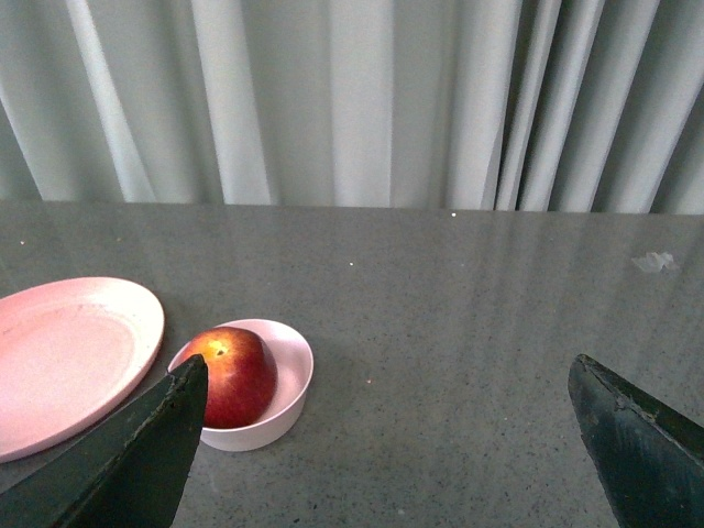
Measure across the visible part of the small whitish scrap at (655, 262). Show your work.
Physical size ≈ 5.5 cm
Endpoints: (634, 262), (674, 262)
Size in the image = 674 - 634 = 40 px
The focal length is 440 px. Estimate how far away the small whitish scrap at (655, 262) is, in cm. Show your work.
Depth = focal length · physical size / size in the image = 440 · 5.5 / 40 = 60.5 cm
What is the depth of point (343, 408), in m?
0.38
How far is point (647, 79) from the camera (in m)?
0.58
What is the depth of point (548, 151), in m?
0.63
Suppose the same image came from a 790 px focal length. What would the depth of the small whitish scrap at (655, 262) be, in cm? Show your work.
Depth = focal length · physical size / size in the image = 790 · 5.5 / 40 = 108.6 cm
